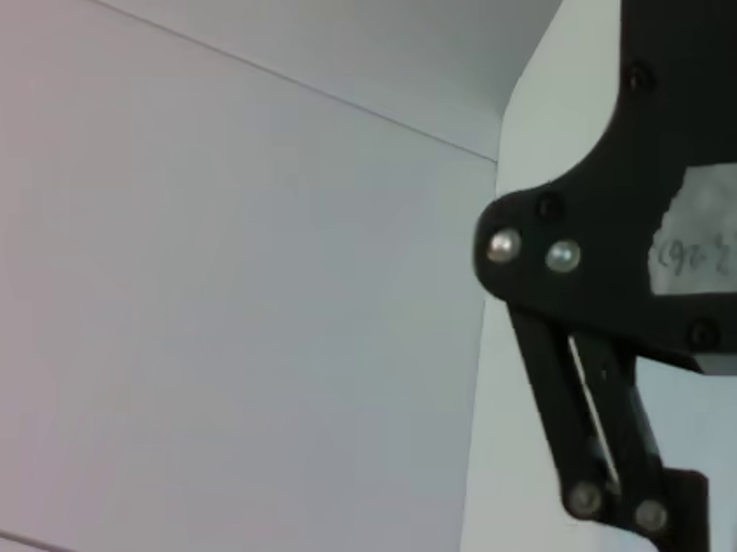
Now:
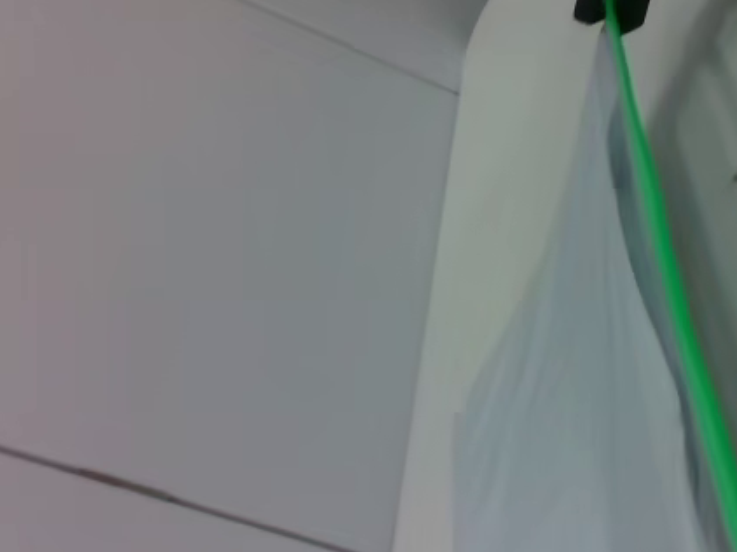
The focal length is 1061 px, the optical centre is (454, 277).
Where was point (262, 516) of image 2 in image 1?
out of view
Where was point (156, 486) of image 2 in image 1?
out of view
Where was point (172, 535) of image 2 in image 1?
out of view
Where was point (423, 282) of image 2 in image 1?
[469, 355]
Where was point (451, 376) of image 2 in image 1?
[506, 457]
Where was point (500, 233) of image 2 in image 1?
hidden
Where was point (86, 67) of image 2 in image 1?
[124, 147]
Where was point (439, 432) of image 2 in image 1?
[496, 517]
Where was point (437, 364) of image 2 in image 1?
[489, 443]
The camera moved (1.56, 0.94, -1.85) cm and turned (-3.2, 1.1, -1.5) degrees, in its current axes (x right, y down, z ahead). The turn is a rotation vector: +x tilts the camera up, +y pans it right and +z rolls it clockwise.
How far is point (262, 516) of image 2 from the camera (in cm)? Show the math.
Match in image 1: out of view, so can't triangulate
Estimated depth ≈ 54.2 cm
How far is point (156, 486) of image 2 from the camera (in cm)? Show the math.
Match in image 1: out of view, so can't triangulate
Estimated depth ≈ 52.7 cm
